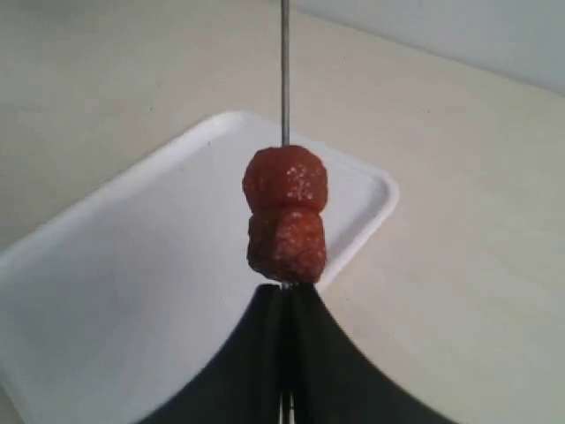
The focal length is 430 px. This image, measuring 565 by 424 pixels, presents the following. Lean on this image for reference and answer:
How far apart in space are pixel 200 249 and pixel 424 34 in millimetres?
330

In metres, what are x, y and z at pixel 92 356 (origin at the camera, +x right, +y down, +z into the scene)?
(-0.107, 0.091, 0.248)

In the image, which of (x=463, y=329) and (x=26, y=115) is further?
(x=26, y=115)

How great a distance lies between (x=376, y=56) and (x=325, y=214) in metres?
0.239

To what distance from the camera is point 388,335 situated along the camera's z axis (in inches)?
9.42

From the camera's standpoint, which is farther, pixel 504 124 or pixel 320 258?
pixel 504 124

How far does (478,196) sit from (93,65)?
0.445 m

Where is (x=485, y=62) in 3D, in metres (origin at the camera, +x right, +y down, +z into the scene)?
(0.196, -0.128, 0.422)

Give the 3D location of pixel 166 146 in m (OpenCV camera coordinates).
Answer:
(-0.098, -0.042, 0.372)

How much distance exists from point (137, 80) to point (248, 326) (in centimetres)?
44.4

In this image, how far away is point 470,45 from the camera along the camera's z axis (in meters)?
0.424

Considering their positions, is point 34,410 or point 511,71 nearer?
point 34,410

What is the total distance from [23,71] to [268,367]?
0.568 metres

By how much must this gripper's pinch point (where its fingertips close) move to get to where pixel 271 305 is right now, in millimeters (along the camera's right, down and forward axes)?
(-4, -8, -19)

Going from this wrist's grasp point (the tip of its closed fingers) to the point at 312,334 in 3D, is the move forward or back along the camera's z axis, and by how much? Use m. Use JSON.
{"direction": "back", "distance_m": 0.031}

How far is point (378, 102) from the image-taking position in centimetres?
40.3

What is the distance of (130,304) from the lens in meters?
0.270

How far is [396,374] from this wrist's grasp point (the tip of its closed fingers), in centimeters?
13.2

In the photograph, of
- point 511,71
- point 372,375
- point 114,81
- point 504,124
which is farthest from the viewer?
point 114,81

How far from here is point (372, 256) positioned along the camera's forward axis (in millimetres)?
278

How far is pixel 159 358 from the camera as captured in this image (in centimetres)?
24.3

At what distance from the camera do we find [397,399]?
0.067 meters

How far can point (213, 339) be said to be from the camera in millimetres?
247

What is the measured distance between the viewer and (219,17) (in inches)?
23.11

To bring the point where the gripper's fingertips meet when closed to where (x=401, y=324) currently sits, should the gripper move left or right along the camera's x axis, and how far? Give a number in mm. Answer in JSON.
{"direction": "right", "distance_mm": 65}

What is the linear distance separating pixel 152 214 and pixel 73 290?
73 millimetres

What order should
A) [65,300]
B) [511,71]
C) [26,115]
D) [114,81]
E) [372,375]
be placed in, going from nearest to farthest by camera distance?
[372,375]
[65,300]
[511,71]
[26,115]
[114,81]
